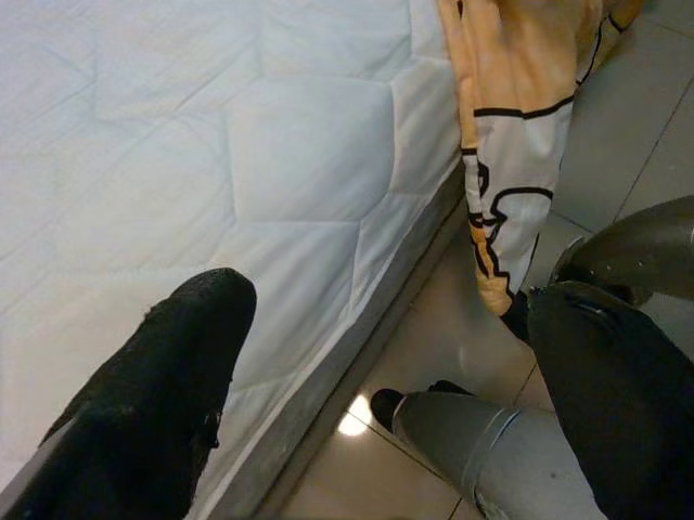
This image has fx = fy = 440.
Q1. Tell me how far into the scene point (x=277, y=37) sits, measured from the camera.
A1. about 318 mm

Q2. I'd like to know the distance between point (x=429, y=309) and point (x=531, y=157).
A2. about 502 mm

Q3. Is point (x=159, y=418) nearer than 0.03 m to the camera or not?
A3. no

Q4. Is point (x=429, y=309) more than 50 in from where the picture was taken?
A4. no

